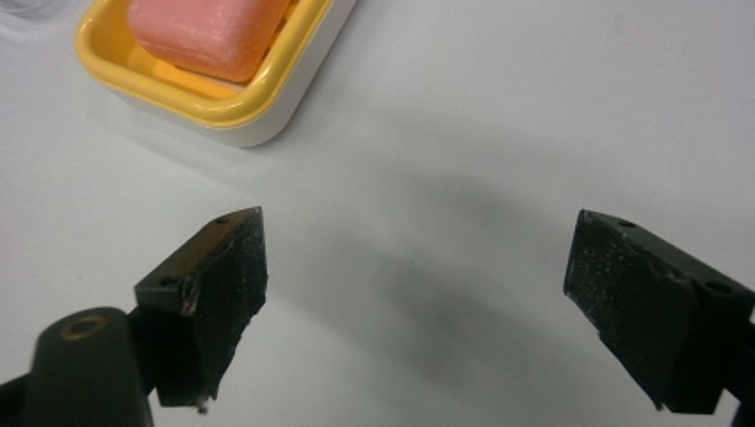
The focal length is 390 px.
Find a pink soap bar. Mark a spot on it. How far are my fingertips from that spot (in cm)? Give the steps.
Where the fingertips would meet: pixel (407, 235), depth ≈ 11.2 cm
Pink soap bar: pixel (209, 36), depth ≈ 15.2 cm
Ahead = object depth − fingertip depth = 15.2 − 11.2 = 4.0 cm
Right of the fingertips ≈ -7.5 cm
Down from the fingertips ≈ -7.7 cm
Total distance = √(ahead² + right² + down²) = √(4.0² + (-7.5)² + (-7.7)²) = 11.5 cm
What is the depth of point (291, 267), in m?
0.17
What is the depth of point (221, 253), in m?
0.07
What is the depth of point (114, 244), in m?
0.17
